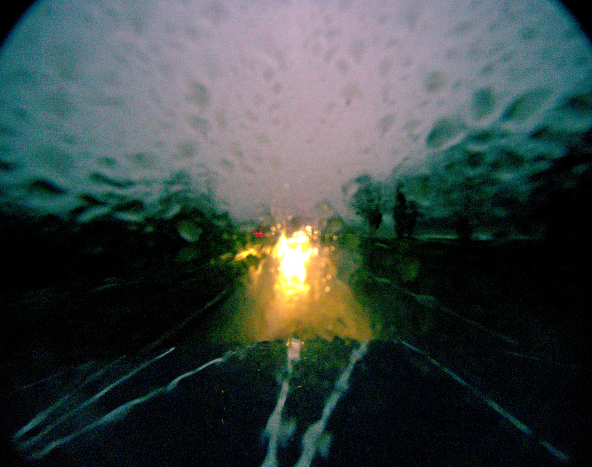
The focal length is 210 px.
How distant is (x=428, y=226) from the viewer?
34.7 m

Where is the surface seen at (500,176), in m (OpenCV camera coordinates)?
(9.42, -2.73, 9.63)

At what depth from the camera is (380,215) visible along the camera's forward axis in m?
41.6

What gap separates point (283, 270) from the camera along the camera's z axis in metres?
9.26

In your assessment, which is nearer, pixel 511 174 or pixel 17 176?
pixel 511 174

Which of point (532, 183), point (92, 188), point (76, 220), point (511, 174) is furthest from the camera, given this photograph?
point (76, 220)

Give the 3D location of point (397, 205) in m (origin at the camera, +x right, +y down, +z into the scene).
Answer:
(17.60, -5.28, 36.30)

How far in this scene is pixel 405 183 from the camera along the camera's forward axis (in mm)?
35428

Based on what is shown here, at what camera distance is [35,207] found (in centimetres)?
1869

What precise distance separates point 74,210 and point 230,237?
19113 mm

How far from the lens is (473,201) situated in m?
12.4

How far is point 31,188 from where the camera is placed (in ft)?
60.9

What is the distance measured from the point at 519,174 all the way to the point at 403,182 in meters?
27.7

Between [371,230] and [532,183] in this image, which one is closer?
[532,183]

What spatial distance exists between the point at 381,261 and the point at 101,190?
95.2 feet

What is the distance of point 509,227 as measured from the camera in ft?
90.9

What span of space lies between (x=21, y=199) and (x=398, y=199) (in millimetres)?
45508

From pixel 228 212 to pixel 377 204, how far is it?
108 ft

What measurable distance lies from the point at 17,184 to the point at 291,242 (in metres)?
24.2

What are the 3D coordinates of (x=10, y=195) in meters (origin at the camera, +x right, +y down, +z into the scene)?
(-24.05, -3.38, 17.41)

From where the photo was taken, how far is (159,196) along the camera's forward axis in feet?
99.7

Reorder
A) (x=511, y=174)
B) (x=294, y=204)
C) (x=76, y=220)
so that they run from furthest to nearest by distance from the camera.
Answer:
(x=294, y=204), (x=76, y=220), (x=511, y=174)
